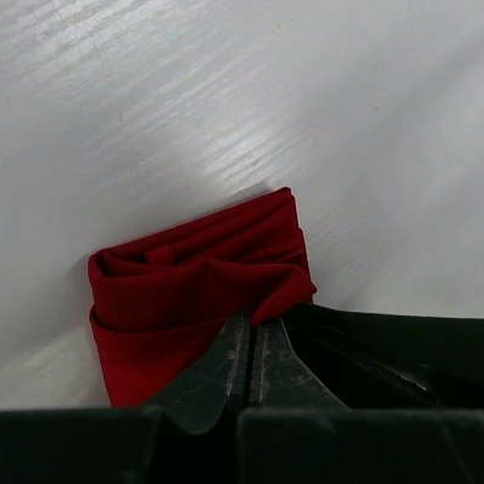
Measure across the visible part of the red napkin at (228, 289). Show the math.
Physical span ≈ 8.2 cm
Endpoints: (95, 335), (307, 263)
Span in the image = √((307 - 95)² + (335 - 263)²) = 224 px
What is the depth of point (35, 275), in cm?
14.3
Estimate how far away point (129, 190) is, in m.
0.152
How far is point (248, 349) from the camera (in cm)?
10.9
